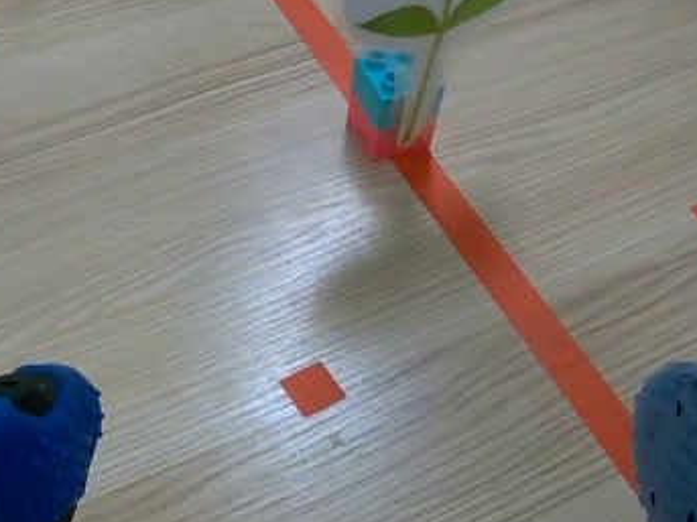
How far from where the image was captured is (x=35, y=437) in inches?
3.82

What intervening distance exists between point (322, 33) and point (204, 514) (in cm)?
26.8

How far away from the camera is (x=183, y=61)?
16.66 inches

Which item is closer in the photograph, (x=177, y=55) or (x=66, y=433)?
(x=66, y=433)

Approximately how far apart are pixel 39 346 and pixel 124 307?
3.8 cm

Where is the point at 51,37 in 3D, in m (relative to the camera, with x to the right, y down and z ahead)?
(-0.156, -0.116, 0.427)

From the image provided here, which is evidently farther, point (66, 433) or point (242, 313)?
point (242, 313)

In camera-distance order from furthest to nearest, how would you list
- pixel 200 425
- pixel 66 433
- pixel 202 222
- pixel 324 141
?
pixel 324 141 > pixel 202 222 > pixel 200 425 > pixel 66 433

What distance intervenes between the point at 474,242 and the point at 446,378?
72 mm

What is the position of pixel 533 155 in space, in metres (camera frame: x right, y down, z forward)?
(0.089, -0.050, 0.404)

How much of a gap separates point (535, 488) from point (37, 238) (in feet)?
0.776

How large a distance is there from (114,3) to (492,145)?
8.56 inches

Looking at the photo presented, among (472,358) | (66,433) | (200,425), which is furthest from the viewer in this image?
(472,358)

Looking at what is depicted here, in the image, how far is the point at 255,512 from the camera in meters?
0.288

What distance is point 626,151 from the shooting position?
411 millimetres

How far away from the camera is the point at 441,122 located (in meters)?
0.412

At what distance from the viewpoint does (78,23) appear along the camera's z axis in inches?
17.11

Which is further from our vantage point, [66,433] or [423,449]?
[423,449]

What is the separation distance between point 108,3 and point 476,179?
0.729 ft

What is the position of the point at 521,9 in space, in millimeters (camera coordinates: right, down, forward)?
(94, -137, 468)

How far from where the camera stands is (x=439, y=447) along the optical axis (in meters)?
0.310

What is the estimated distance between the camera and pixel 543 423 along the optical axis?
320 millimetres

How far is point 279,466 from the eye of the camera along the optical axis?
29.9 cm
